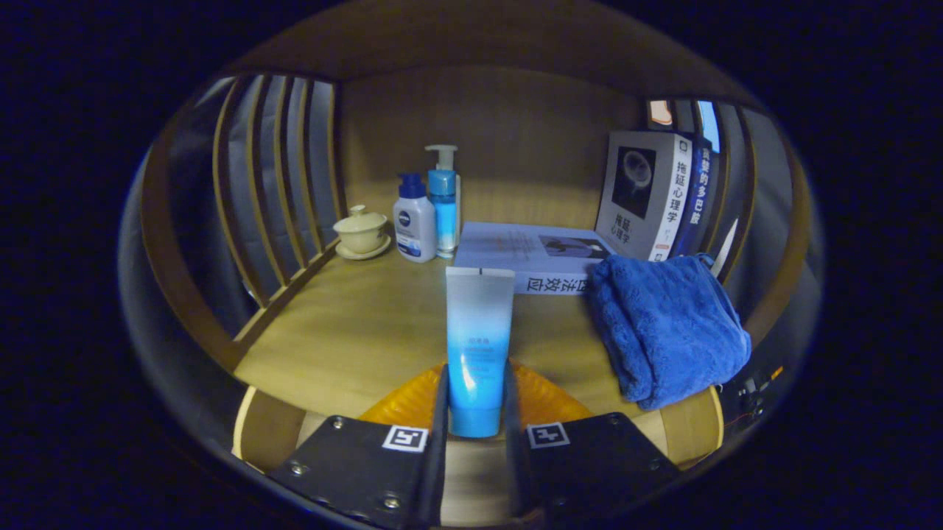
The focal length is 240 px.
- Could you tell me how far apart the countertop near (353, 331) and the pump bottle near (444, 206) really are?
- 20.9 centimeters.
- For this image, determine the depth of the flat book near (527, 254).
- 29.8 centimeters.
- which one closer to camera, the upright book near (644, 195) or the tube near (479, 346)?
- The tube.
